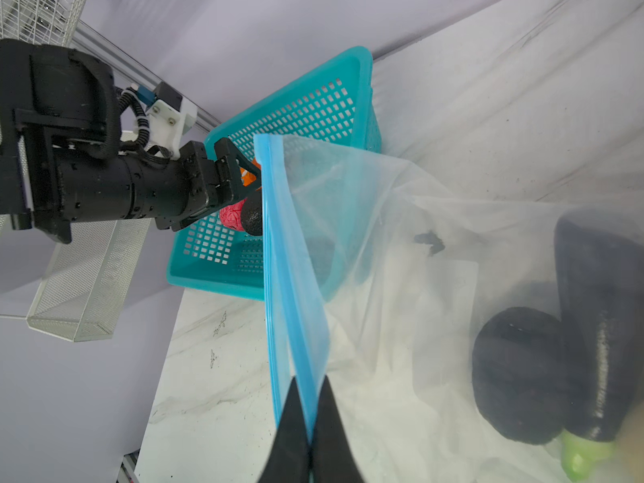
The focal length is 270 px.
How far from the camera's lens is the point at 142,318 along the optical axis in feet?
1.900

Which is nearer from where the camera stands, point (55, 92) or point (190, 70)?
point (55, 92)

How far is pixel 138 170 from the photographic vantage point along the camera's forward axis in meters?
0.230

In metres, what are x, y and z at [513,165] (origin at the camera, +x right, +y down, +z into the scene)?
(0.180, -0.068, 0.265)

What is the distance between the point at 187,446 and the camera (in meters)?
0.440

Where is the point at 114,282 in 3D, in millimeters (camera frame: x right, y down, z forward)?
(-334, 61, 418)

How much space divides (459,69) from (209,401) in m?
0.568

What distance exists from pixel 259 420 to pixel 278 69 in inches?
21.35

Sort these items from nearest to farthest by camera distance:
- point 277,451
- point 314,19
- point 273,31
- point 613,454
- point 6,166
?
point 277,451 → point 6,166 → point 613,454 → point 314,19 → point 273,31

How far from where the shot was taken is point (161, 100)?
10.50 inches

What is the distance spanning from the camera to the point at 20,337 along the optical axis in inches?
17.15

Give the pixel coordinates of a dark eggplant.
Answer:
(603, 318)

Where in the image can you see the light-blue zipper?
(289,259)

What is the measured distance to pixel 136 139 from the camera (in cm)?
24.7

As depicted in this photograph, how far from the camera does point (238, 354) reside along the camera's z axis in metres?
0.429

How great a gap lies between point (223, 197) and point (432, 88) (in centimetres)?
28.3

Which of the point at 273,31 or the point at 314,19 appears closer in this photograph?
the point at 314,19

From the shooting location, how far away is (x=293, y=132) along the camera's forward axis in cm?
41.4

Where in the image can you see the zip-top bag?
[407, 250]

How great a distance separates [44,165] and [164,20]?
0.413 meters
